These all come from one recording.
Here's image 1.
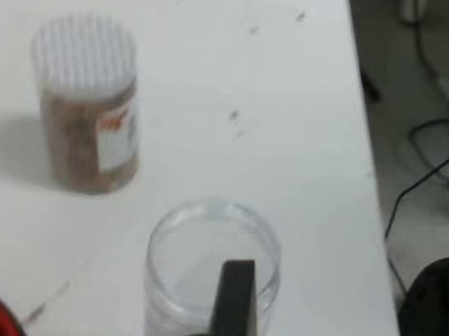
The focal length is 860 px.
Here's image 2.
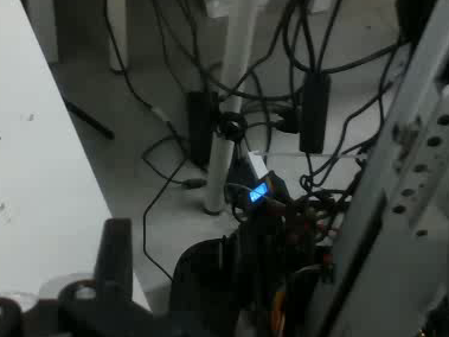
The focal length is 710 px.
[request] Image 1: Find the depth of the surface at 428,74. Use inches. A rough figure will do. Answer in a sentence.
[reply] It's about 58 inches away.
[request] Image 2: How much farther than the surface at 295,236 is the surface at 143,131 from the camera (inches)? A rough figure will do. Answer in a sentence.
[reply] The surface at 143,131 is farther by 21 inches.
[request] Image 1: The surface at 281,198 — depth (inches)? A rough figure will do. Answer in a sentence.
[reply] I'd say 25 inches.
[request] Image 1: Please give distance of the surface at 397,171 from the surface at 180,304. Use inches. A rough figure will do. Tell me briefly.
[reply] ~40 inches
